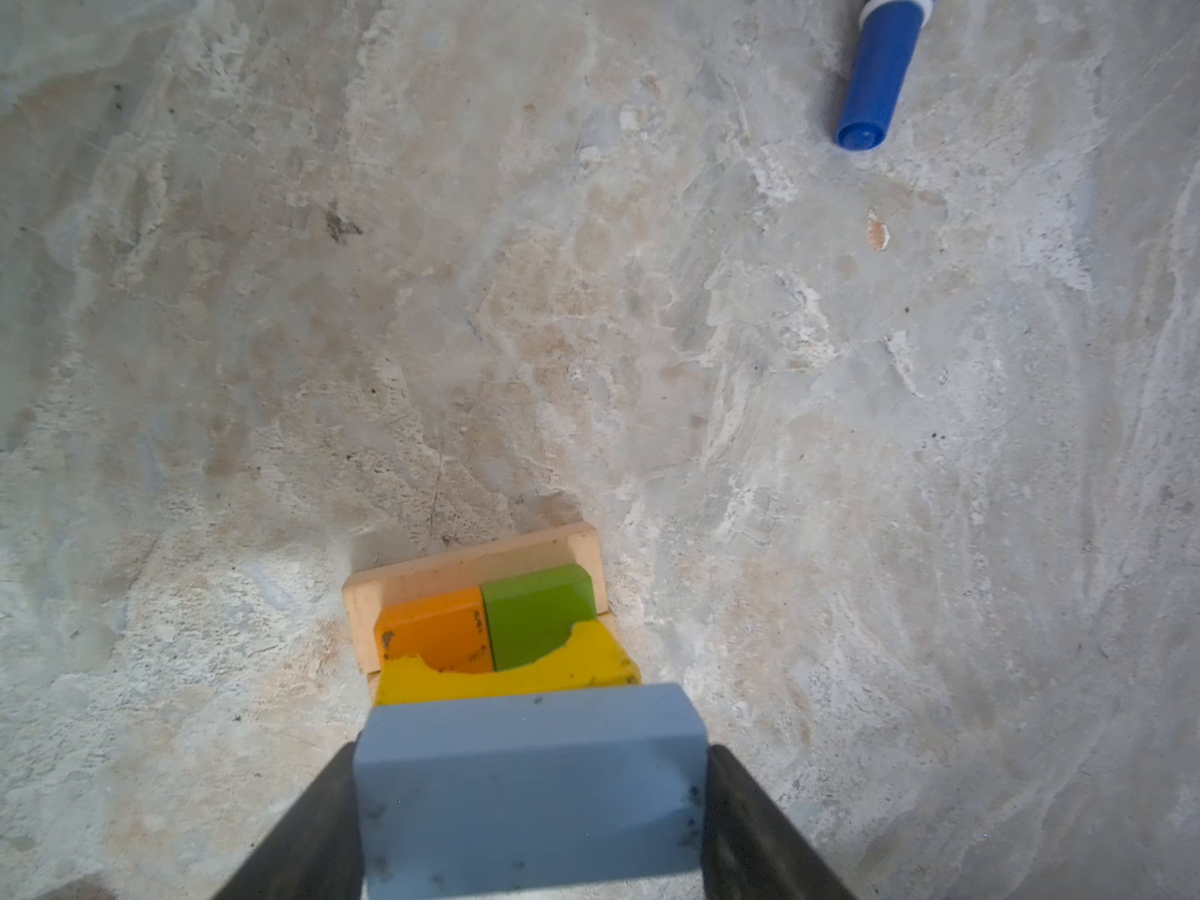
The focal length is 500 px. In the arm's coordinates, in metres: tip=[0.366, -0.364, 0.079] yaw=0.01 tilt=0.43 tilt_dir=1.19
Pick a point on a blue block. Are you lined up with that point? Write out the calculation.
Blue block: pixel (541, 789)
Where the gripper would land: (523, 771)
Error right in the image ≈ 0.003 m
Error up in the image ≈ 0.000 m
Image right, in the arm's axes = (cos(yaw), sin(yaw)) = (cos(0.01), sin(0.01)) = (1.000, 0.010)
Image up, in the arm's axes = (-sin(yaw), cos(yaw)) = (-0.010, 1.000)
Move = error right * image right + error up * image up = 0.003 * (1.000, 0.010) + 0.000 * (-0.010, 1.000) = (0.003, 0.000) m
Target = tip + move = (0.366, -0.364) + (0.003, 0.000) = (0.369, -0.364) m
Distance to move = sqrt(0.003^2 + 0.000^2) = 0.003 m
Lined up (within 0.02 m)? 0.003 < 0.02, so yes
